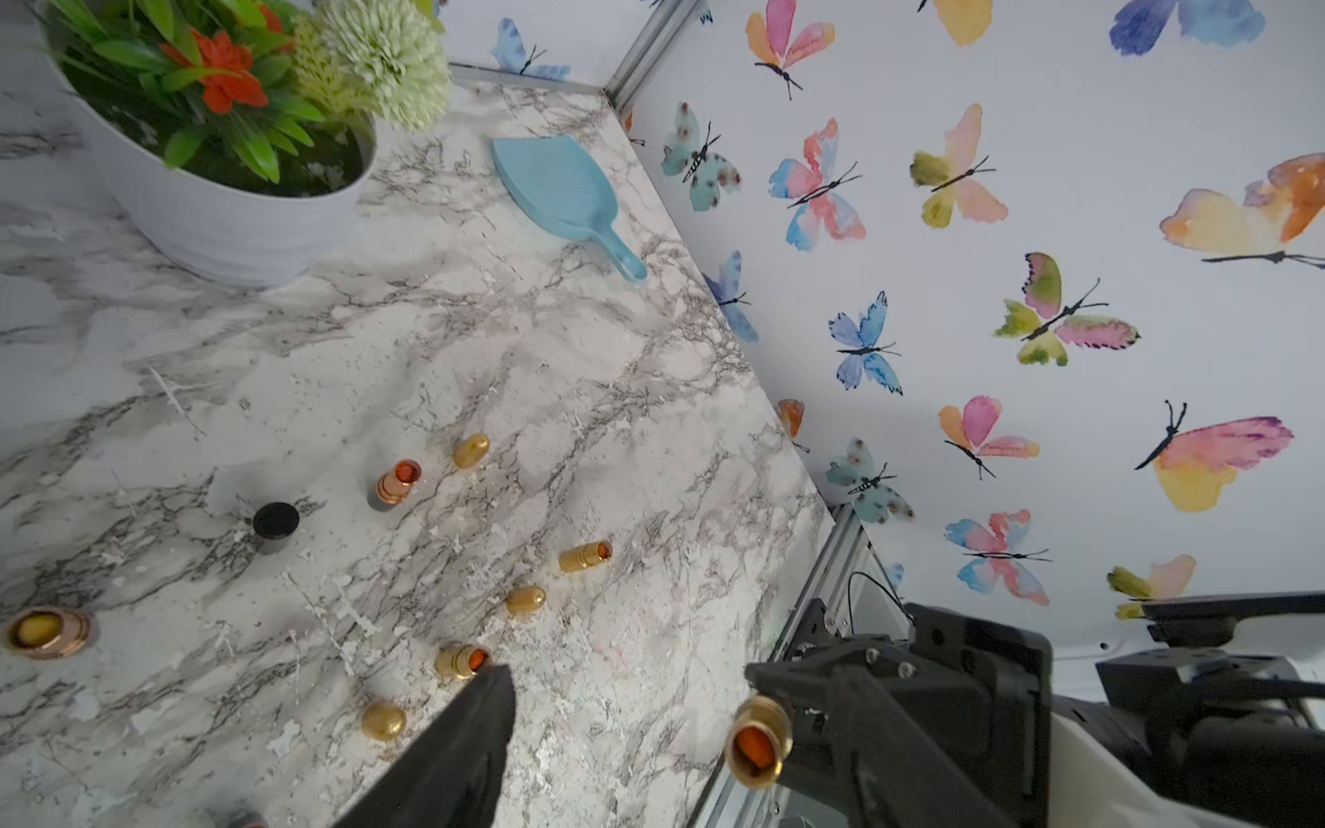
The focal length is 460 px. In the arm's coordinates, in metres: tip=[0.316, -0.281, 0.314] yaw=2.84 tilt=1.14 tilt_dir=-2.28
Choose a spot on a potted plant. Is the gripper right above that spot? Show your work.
Potted plant: at (228, 99)
Going straight down, the gripper lands at: (360, 701)
Offset right in the image ≈ -0.145 m
Offset up in the image ≈ 0.216 m
Image right, in the arm's axes = (cos(yaw), sin(yaw)) = (cos(2.84), sin(2.84)) = (-0.955, 0.297)
Image up, in the arm's axes = (-sin(yaw), cos(yaw)) = (-0.297, -0.955)
Move = offset right × image right + offset up × image up = -0.145 × (-0.955, 0.297) + 0.216 × (-0.297, -0.955) = (0.074, -0.249) m
Target = tip + move = (0.316, -0.281) + (0.074, -0.249) = (0.390, -0.530) m
Distance to move = √(0.074² + (-0.249)²) = 0.260 m
Lined up (within 0.02 m)? 0.260 ≥ 0.02, so no
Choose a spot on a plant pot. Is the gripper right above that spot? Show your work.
Plant pot: at (237, 237)
Going straight down, the gripper lands at: (360, 701)
Offset right in the image ≈ -0.137 m
Offset up in the image ≈ 0.207 m
Image right, in the arm's axes = (cos(yaw), sin(yaw)) = (cos(2.84), sin(2.84)) = (-0.955, 0.297)
Image up, in the arm's axes = (-sin(yaw), cos(yaw)) = (-0.297, -0.955)
Move = offset right × image right + offset up × image up = -0.137 × (-0.955, 0.297) + 0.207 × (-0.297, -0.955) = (0.069, -0.238) m
Target = tip + move = (0.316, -0.281) + (0.069, -0.238) = (0.385, -0.519) m
Distance to move = √(0.069² + (-0.238)²) = 0.248 m
Lined up (within 0.02 m)? 0.248 ≥ 0.02, so no
